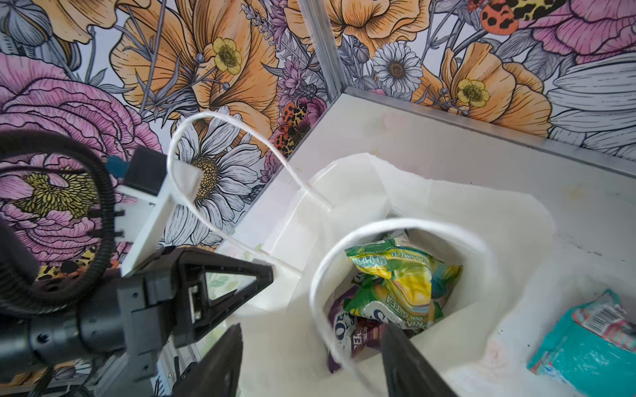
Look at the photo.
(1) Before grasping the green-yellow packet at 396,282, should you move the gripper right? Yes or no?
Solution: yes
(2) Is the gripper going to be short of the green-yellow packet at 396,282 even after moving 82 mm in the direction it points? Yes or no?
Solution: yes
